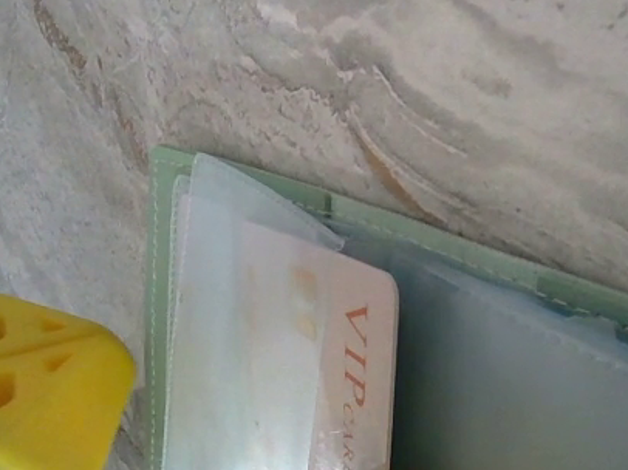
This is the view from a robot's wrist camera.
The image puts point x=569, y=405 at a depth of seventy-two millimetres.
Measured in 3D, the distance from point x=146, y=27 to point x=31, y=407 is ninety-seven millimetres.
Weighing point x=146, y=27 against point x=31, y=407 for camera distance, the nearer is point x=31, y=407.
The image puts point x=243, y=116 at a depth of one hundred thirty-three millimetres.
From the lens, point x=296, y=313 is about one hundred nine millimetres away.
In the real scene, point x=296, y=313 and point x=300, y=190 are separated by twenty-five millimetres, point to point.
